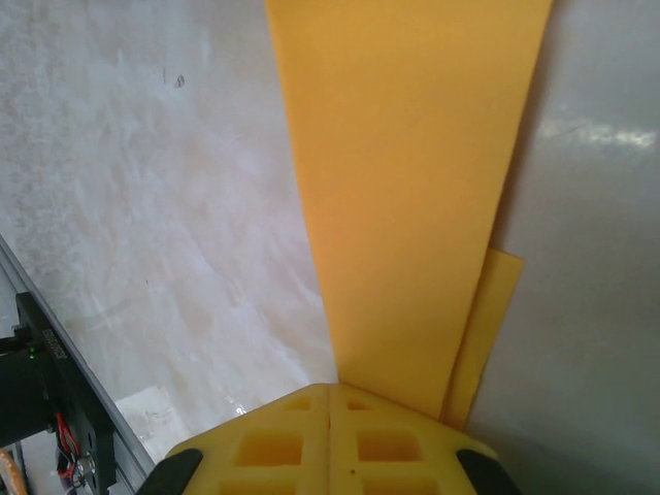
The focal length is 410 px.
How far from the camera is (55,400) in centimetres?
27.4

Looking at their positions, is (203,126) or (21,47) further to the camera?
(21,47)

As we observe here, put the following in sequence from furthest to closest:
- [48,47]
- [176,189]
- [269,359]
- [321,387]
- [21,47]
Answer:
[21,47] → [48,47] → [176,189] → [269,359] → [321,387]

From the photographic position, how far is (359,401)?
8.0 cm

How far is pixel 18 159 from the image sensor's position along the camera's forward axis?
0.942 ft

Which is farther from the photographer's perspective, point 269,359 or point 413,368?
point 269,359

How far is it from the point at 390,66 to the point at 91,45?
15.0 cm

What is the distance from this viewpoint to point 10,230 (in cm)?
35.3

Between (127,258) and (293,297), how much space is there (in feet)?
0.348

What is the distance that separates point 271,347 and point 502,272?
0.067 metres

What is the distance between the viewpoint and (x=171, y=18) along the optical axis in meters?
0.116

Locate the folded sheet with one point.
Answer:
[402,186]

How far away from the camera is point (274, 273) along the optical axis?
10.3cm

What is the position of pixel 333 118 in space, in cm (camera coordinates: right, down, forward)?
(0.1, -2.6, 7.8)

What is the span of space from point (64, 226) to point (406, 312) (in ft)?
0.757

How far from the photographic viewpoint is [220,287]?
122mm

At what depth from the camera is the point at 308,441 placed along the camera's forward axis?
0.066 meters

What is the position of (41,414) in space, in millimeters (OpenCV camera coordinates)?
(-198, 112, 276)
